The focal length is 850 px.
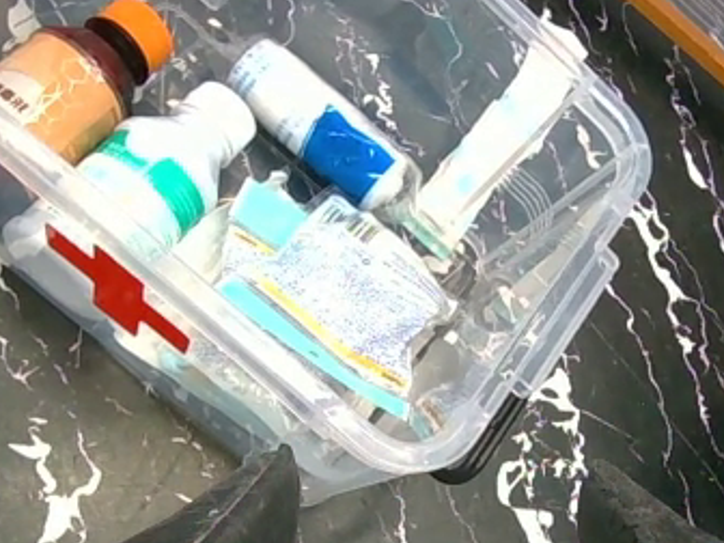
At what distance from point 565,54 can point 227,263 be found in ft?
0.477

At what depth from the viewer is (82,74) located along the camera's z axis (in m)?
0.323

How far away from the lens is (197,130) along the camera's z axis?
0.340 meters

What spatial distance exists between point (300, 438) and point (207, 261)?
0.092 metres

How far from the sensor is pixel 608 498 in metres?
0.116

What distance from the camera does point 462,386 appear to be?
26.6 cm

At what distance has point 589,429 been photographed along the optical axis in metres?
0.394

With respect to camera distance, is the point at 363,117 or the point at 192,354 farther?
the point at 363,117

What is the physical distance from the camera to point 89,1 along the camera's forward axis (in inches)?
14.66

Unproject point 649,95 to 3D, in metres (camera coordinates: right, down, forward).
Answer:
(0.167, -0.101, 0.489)

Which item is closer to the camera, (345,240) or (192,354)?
(192,354)

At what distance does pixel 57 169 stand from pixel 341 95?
0.172 m

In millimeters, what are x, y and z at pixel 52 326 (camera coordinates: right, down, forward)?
(-116, 22, 331)

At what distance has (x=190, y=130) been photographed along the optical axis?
33.8cm

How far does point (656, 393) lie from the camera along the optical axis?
0.415 m

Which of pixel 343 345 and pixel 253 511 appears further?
pixel 343 345

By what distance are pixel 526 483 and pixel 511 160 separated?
14.5 centimetres

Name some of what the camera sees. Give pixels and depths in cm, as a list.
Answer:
- blue-labelled bottle [319, 128]: 36.6 cm
- red cross [115, 291]: 28.3 cm
- white bottle [166, 171]: 32.1 cm
- white tube [492, 160]: 34.4 cm
- brown bottle [61, 78]: 31.8 cm
